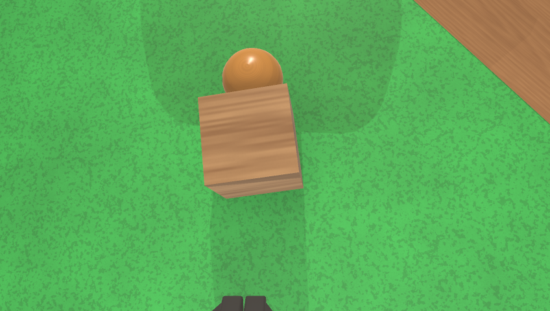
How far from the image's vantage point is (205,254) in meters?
0.26

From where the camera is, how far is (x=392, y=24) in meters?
0.29

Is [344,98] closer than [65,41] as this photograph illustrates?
Yes

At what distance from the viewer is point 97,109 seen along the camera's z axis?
29.7cm

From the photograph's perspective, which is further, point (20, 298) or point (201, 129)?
point (20, 298)

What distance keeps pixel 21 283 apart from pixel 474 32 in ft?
3.95

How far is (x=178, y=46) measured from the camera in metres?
0.30

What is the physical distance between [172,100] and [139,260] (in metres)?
0.11

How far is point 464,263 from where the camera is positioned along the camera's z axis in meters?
0.24

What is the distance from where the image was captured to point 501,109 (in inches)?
10.38

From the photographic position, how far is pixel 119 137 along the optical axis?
290 millimetres

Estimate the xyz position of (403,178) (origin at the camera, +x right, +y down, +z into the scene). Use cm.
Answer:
(8.2, 1.5, 26.0)

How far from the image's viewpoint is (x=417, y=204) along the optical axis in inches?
10.05

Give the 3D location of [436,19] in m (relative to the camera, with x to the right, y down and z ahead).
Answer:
(0.458, -0.387, 1.156)

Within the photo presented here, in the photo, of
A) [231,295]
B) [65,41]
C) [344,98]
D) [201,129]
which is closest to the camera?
[201,129]

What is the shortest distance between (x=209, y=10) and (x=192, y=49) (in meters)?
0.03

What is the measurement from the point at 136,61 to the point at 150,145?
0.219ft
